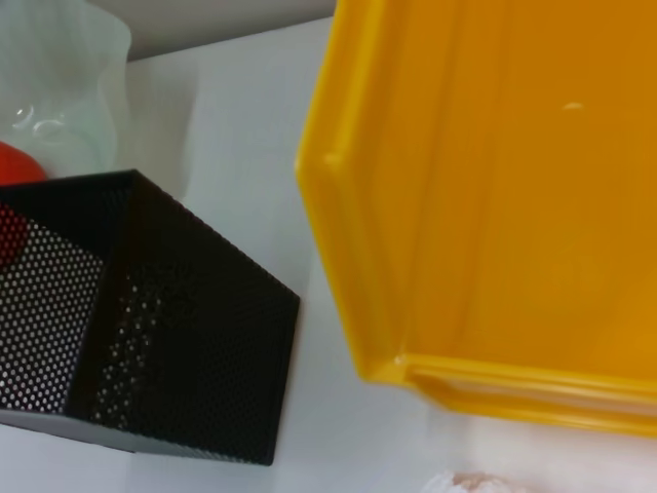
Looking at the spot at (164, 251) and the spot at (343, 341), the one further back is the spot at (343, 341).
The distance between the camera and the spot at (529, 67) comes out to 268 mm.
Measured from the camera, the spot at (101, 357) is 167 mm away.
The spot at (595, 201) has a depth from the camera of 235 mm.
